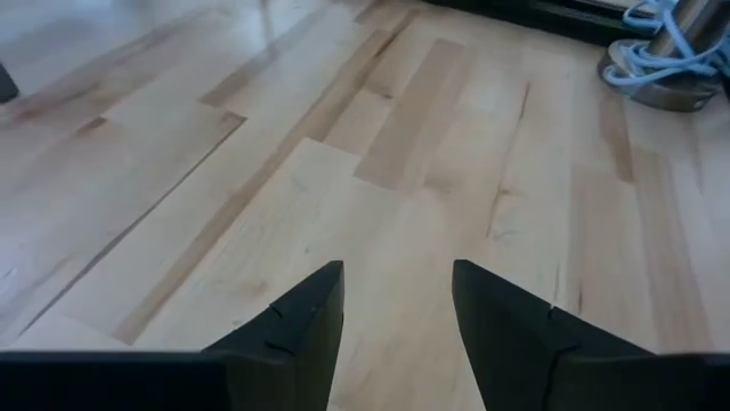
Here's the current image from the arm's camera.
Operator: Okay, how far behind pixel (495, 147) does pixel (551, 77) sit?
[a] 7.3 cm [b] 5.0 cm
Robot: a
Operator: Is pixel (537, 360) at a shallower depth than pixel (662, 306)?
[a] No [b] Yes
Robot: b
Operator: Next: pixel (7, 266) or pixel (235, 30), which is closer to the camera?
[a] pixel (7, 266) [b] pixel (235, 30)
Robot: a
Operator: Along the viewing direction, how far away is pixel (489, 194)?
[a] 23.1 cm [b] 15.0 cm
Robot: a
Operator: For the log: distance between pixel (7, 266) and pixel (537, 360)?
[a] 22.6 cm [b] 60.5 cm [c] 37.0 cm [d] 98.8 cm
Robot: a
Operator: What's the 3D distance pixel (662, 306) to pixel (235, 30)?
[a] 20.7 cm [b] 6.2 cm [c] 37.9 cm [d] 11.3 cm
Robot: c
